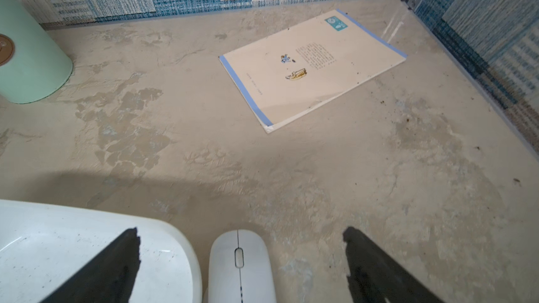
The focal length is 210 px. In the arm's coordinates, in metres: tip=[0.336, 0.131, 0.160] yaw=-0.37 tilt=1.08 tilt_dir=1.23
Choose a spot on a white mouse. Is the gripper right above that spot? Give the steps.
White mouse: pixel (240, 276)
Where the gripper would land: (250, 263)
Offset right in the image ≈ -0.009 m
Offset up in the image ≈ -0.010 m
Image right, in the arm's axes = (cos(yaw), sin(yaw)) = (cos(-0.37), sin(-0.37)) = (0.932, -0.362)
Image up, in the arm's axes = (-sin(yaw), cos(yaw)) = (0.362, 0.932)
Move = offset right * image right + offset up * image up = -0.009 * (0.932, -0.362) + (-0.010) * (0.362, 0.932) = (-0.012, -0.006) m
Target = tip + move = (0.336, 0.131) + (-0.012, -0.006) = (0.324, 0.125) m
Distance to move = sqrt((-0.012)^2 + (-0.006)^2) = 0.013 m
Lined up (within 0.02 m)? 0.013 < 0.02, so yes
